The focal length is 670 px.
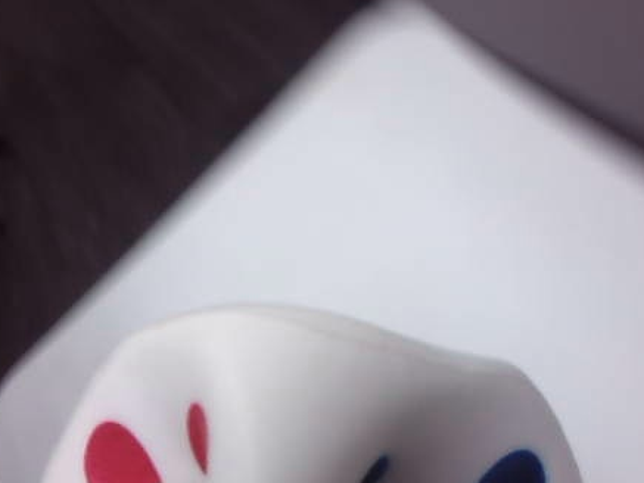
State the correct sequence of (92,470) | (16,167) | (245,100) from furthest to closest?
(16,167), (245,100), (92,470)

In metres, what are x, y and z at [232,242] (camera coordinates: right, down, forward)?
(-0.069, 0.001, 0.519)

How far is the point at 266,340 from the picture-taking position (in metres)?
0.098

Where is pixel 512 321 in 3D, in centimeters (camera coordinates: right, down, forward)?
(10.8, 4.6, 37.8)

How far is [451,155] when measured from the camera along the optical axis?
46.4 cm

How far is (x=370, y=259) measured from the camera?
44.8 centimetres

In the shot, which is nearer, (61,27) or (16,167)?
(16,167)

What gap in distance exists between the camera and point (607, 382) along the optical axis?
0.337 meters

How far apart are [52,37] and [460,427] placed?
273.7 cm

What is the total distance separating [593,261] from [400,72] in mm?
234

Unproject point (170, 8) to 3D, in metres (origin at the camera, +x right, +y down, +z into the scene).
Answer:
(-0.492, -0.759, 2.203)

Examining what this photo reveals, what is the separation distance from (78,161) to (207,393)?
6.578 ft

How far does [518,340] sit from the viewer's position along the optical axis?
370 millimetres

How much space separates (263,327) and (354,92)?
1.535 feet

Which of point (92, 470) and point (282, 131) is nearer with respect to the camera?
point (92, 470)

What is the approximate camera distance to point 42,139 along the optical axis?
6.990 feet

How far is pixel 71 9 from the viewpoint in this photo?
8.434 feet

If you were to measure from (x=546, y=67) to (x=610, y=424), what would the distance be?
96.3 cm

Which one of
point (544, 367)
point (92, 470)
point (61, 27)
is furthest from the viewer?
point (61, 27)

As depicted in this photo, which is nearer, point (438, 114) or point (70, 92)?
point (438, 114)

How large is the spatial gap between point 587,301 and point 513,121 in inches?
5.75

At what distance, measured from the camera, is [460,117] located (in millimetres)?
479

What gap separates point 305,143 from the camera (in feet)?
1.779
